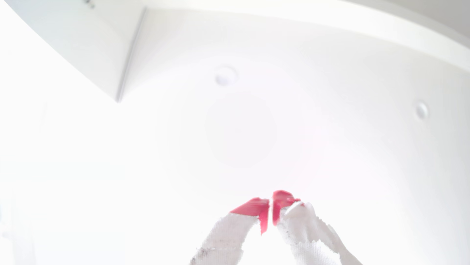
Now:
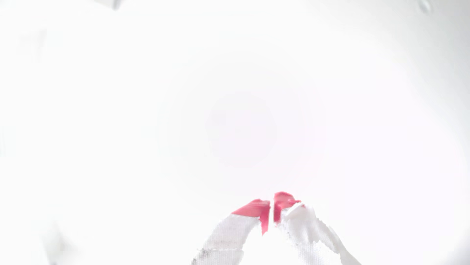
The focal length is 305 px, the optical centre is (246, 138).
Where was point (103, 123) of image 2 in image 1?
[107, 225]
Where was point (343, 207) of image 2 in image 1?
out of view
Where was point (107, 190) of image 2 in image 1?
out of view
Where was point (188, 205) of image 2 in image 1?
out of view
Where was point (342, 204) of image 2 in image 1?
out of view
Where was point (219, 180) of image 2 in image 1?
out of view
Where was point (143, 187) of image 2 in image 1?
out of view
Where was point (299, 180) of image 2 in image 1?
out of view
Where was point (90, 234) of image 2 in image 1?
out of view
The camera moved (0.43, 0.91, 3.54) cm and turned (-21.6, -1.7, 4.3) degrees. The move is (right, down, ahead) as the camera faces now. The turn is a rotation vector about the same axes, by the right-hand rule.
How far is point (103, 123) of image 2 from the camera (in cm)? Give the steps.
Match in image 1: (107, 225)
Lens distortion: too large to triangulate
Estimated depth ≈ 29.4 cm
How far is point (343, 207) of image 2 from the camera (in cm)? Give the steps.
Match in image 1: out of view, so can't triangulate
Estimated depth ≈ 30.5 cm
